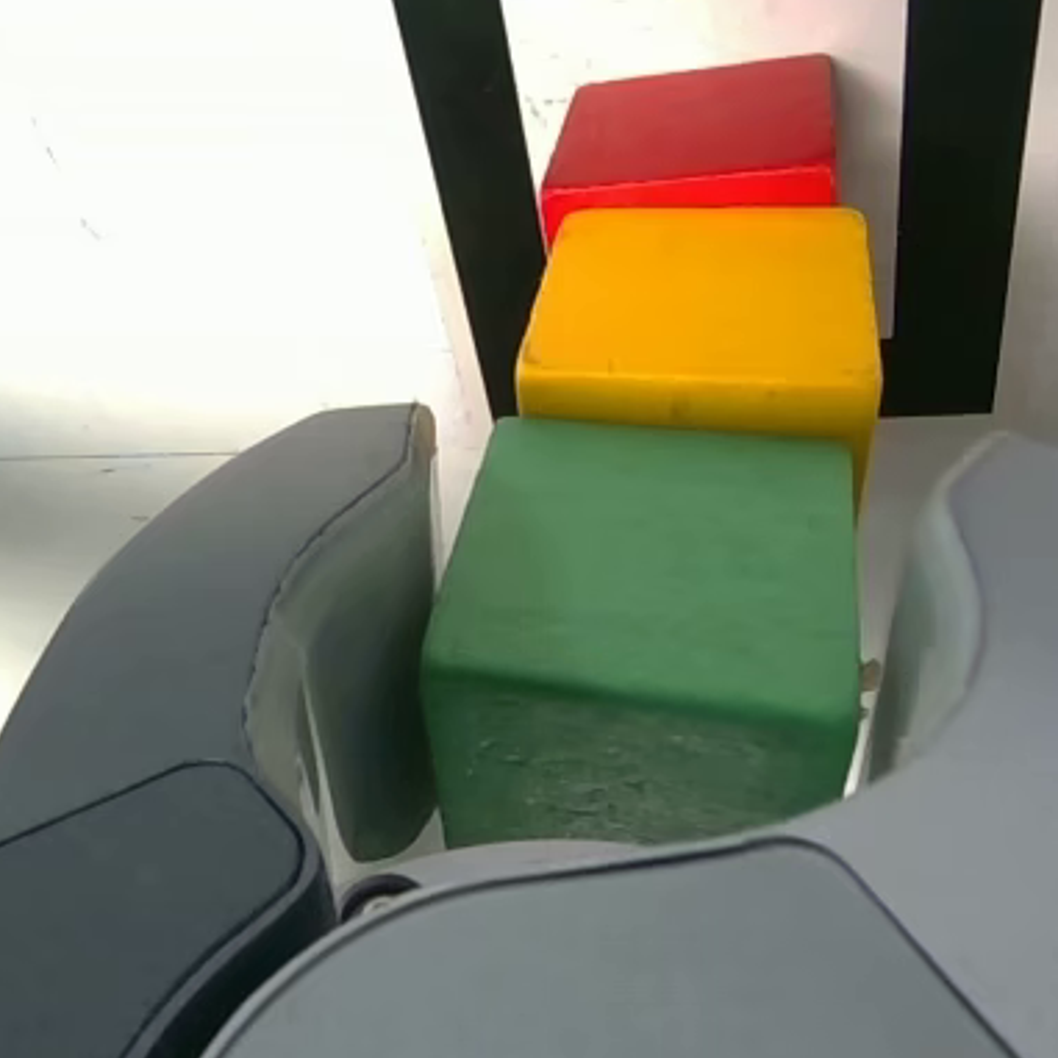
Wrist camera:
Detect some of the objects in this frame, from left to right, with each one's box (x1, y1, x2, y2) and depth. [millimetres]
- yellow block: [517, 208, 880, 494]; 126 mm
- red block: [541, 56, 836, 247]; 151 mm

